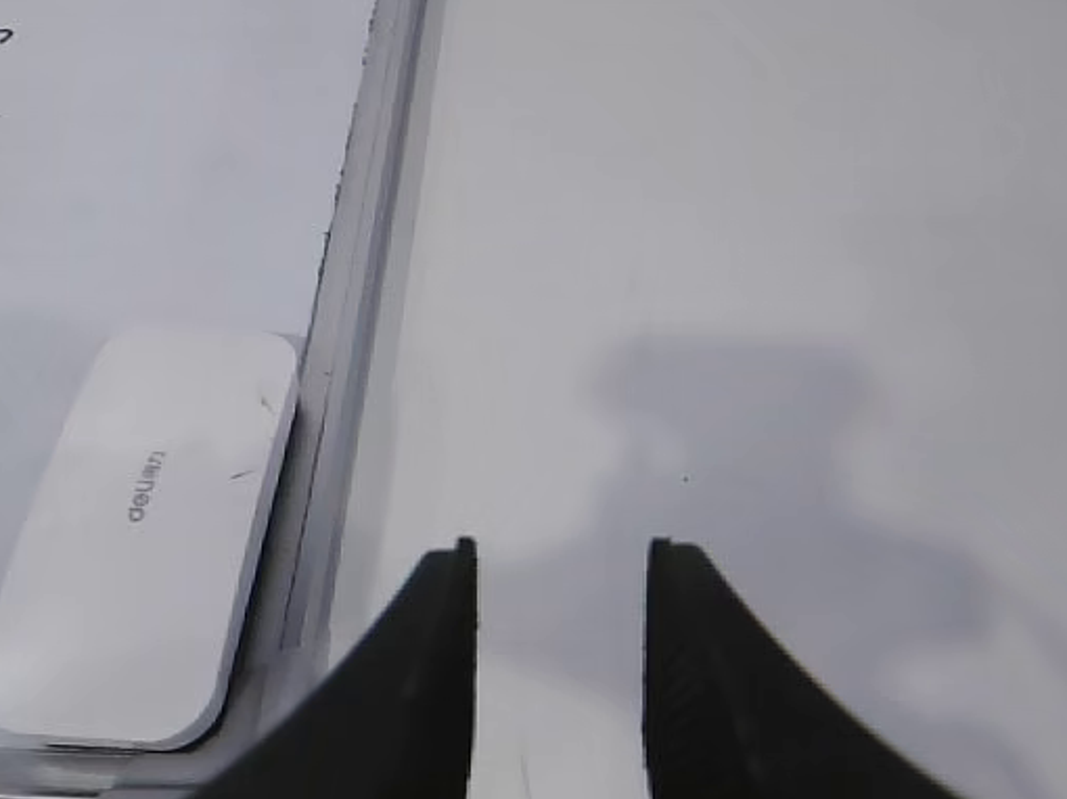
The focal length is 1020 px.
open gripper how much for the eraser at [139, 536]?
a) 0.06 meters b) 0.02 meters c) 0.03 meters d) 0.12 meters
a
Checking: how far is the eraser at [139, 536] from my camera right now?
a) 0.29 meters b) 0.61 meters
a
